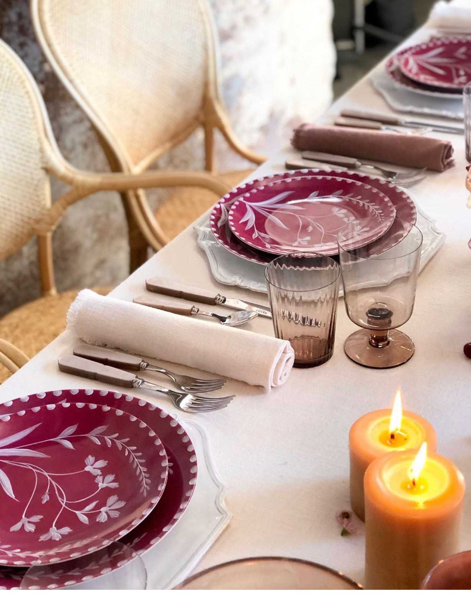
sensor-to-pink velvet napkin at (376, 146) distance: 156.6 cm
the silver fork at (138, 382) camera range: 115.6 cm
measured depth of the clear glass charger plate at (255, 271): 133.1 cm
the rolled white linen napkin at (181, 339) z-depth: 117.6 cm
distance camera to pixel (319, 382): 116.0 cm
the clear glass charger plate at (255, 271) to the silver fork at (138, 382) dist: 24.6 cm
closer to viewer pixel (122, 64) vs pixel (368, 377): Pixel (368, 377)
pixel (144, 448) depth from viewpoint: 106.9 cm
